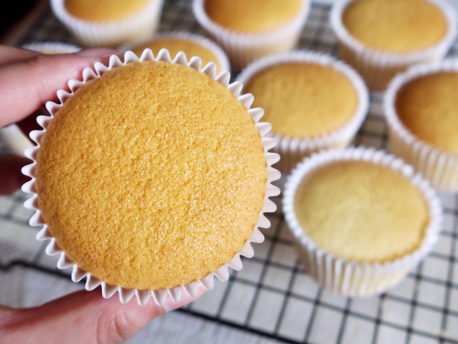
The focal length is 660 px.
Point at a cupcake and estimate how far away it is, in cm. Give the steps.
Location: (150, 176)
Opposite edges: (48, 253), (251, 101)
Size in the image = sqrt((251 - 48)^2 + (253 - 101)^2) = 254 px
Physical size: about 6.7 cm
Distance from the camera = focal length * physical size / size in the image = 660 * 6.7 / 254 = 17.4 cm
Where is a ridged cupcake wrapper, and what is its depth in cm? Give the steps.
Location: (186, 287)
Opposite edges: (73, 280), (234, 82)
Size in the image = sqrt((234 - 73)^2 + (280 - 82)^2) = 255 px
Physical size: about 7.0 cm
Distance from the camera = focal length * physical size / size in the image = 660 * 7.0 / 255 = 18.1 cm
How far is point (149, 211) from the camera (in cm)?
16.9
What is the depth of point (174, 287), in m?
0.178
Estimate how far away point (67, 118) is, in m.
0.174
